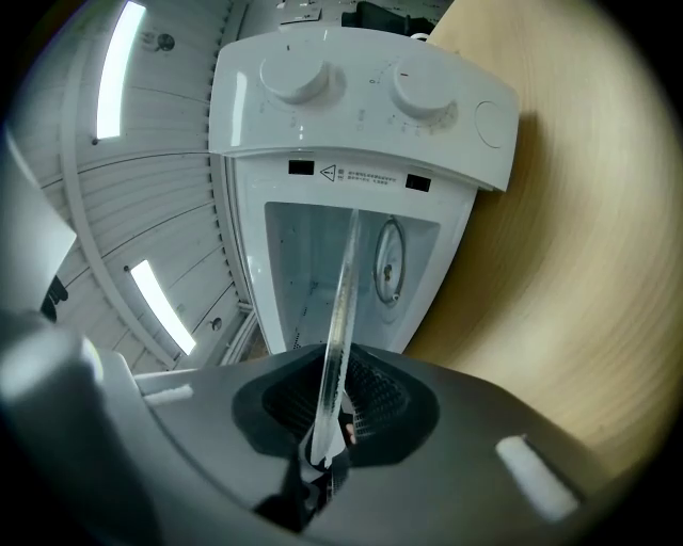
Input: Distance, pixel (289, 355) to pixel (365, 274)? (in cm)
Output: approx 39.1cm
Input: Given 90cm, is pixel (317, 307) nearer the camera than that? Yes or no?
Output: yes
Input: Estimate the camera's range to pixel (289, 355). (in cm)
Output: Maybe 8.2cm.
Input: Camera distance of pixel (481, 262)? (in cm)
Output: Around 13.4cm.
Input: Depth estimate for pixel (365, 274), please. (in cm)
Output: Somewhere near 46.0cm.
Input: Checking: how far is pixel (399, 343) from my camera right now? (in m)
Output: About 0.234m from the camera.
